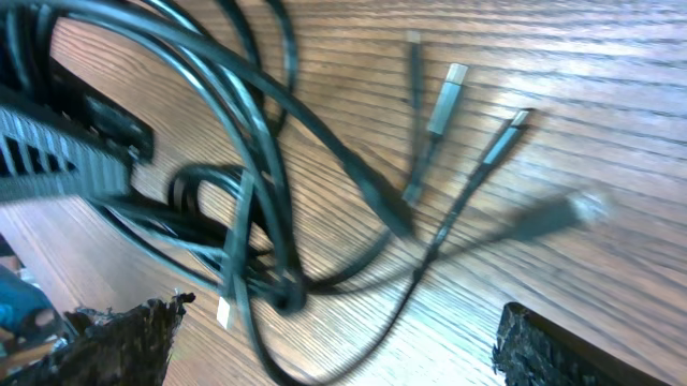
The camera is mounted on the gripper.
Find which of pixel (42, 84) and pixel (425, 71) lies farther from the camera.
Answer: Pixel (425, 71).
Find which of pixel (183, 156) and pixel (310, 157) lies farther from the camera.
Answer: Pixel (183, 156).
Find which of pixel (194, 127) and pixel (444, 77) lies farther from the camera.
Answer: Pixel (194, 127).
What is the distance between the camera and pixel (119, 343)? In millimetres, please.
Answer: 70mm.
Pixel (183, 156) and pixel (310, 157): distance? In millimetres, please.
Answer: 147mm.
